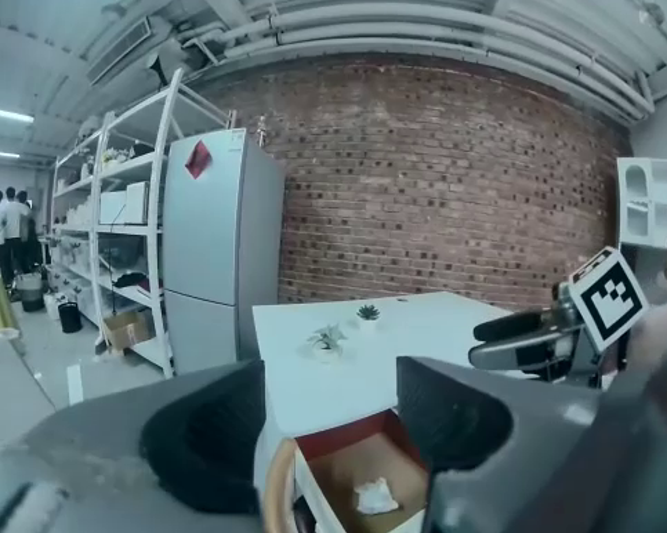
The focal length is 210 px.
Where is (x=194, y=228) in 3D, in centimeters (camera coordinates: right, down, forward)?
(-67.3, -17.7, 87.7)

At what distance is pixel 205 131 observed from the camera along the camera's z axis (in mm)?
1341

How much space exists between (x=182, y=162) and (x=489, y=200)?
1802 millimetres

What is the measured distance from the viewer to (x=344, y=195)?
130.3 cm

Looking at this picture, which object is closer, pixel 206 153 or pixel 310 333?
pixel 310 333

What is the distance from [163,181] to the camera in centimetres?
94.7

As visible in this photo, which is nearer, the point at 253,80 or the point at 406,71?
the point at 406,71

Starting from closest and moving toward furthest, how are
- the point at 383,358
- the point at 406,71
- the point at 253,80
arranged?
the point at 383,358, the point at 406,71, the point at 253,80

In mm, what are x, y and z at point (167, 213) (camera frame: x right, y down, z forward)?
(-871, -270, 894)

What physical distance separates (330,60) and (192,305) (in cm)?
191.4

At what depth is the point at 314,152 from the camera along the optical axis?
129.1 centimetres

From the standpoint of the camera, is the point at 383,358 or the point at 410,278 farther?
the point at 410,278

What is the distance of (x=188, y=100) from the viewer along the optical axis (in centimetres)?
88.4

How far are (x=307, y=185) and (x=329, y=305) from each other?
2.821ft

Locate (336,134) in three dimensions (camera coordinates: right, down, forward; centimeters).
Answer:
(2.4, -88.5, 124.5)

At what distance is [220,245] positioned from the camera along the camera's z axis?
0.87m

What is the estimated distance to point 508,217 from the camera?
112.3 cm

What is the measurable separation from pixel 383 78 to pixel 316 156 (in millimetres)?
758

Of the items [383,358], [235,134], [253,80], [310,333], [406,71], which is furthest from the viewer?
[253,80]

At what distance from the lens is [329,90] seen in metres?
1.20

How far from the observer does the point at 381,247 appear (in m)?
1.31

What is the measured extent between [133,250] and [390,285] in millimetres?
2360

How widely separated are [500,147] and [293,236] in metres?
1.56
